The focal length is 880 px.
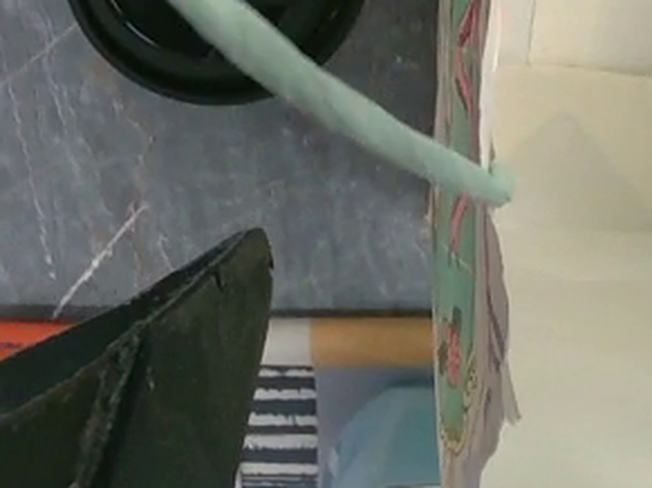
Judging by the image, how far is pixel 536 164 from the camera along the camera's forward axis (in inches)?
14.33

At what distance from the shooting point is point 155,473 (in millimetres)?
106

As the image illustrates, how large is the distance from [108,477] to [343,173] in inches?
11.81

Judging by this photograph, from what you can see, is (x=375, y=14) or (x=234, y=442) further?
(x=375, y=14)

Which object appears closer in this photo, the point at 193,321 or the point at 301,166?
the point at 193,321

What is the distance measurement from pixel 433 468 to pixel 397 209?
0.122 meters

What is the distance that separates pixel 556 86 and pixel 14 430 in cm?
31.1

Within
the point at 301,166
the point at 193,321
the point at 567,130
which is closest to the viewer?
the point at 193,321

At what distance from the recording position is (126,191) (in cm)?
40.3

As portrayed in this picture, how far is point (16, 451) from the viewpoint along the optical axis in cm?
7.8

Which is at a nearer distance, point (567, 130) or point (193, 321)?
point (193, 321)

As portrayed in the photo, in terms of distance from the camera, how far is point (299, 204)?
15.51 inches

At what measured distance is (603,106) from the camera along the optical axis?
353mm

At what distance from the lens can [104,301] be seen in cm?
41.7

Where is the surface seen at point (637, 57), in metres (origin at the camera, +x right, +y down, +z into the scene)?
(0.130, -0.078, 0.350)

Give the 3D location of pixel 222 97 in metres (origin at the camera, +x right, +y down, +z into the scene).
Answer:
(-0.030, -0.044, 0.266)

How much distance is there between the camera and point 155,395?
0.346 feet

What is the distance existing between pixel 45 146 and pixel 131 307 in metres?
0.306

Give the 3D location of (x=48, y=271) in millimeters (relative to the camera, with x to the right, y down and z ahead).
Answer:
(-119, 11, 417)

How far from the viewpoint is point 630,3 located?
345 millimetres

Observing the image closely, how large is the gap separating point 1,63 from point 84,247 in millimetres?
86

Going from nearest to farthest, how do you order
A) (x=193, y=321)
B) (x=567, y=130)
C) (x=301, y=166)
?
(x=193, y=321), (x=567, y=130), (x=301, y=166)

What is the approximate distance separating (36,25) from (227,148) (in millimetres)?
95
